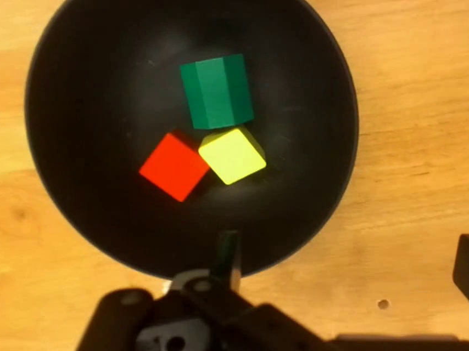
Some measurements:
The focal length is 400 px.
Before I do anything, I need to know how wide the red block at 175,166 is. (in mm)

Maybe 34 mm.

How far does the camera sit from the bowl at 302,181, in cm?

Approximately 26.0 cm.

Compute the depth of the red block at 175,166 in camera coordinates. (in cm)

25.5 cm from the camera.

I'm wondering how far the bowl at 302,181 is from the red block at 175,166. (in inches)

roughly 3.2 in

